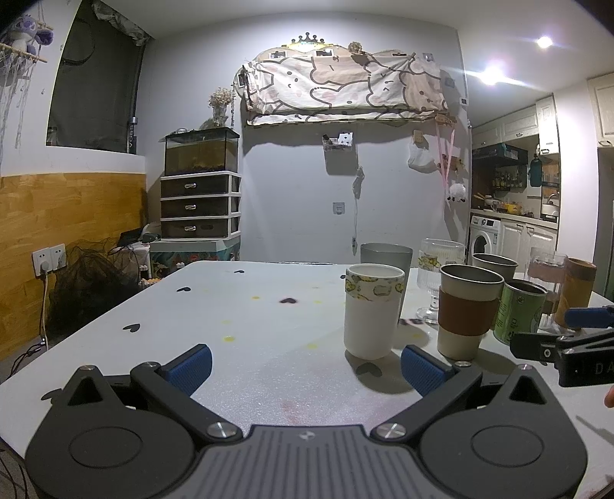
Q: Exceeds 0.1 metres in width: the white cup at (374, 286)? Answer yes or no.
A: No.
Q: The white cup at (374, 286) length?
A: 0.111 metres.
Q: At what distance from the camera does the white cup at (374, 286) appear?
A: 0.285 metres.
